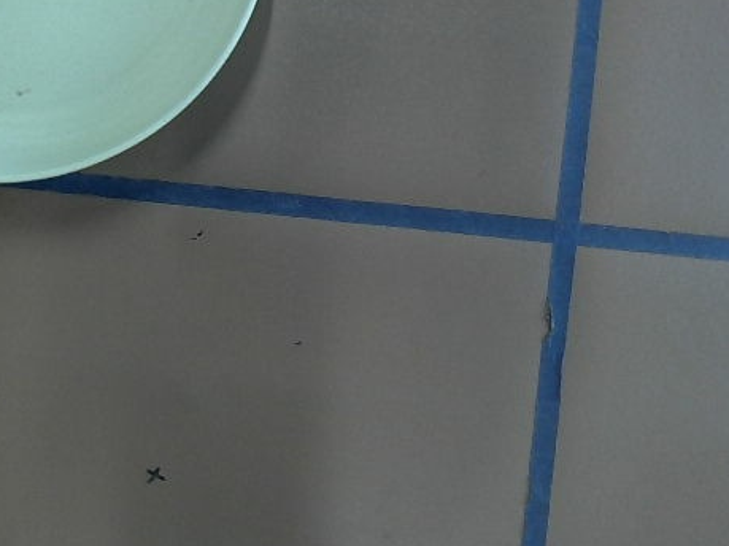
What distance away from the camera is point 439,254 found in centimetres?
32.4

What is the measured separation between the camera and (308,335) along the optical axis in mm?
322

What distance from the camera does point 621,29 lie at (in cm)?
32.7

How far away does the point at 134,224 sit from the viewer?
32.1cm

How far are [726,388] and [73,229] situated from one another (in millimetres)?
293

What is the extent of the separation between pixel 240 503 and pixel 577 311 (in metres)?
0.169

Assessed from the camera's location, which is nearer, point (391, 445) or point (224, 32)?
point (224, 32)

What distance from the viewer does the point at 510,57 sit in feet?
1.067

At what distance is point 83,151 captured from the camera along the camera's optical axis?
295 mm

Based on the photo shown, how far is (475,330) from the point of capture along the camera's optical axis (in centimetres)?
32.3

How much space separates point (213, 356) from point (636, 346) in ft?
0.601

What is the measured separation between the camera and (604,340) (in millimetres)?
325

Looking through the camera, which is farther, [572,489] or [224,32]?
[572,489]

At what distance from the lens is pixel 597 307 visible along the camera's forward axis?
325 mm

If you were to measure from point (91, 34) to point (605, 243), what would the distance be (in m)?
0.243

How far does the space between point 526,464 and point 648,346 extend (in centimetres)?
7.3

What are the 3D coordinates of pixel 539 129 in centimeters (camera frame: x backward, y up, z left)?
(-32.5, 6.3, -7.6)

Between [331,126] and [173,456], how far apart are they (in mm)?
162

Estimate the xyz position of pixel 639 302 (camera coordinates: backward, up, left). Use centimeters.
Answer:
(-32.5, -1.3, -11.8)

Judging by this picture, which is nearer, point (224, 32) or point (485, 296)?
point (224, 32)

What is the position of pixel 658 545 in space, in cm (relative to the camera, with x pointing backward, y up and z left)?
(-32.4, -11.7, -12.5)
